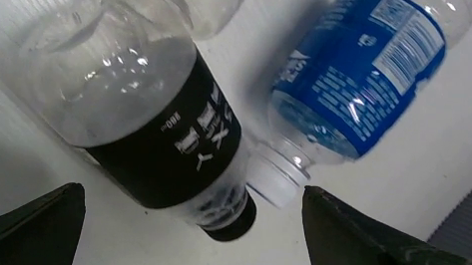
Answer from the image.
### In normalised coordinates running from -1 at the left edge to +1 at the right edge, is the barcode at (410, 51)'s horizontal coordinate negative or positive?
positive

### Answer false or true: in the wrist camera view, the gripper is to the right of the white cap at (275, 177).
false

### Suppose the barcode leans over sideways onto the white cap at (275, 177). Which side of the barcode should be propped, left or right, camera's view?
left

### Turn the image upside down: which of the barcode or the white cap at (275, 177) would now appear lower?
the barcode

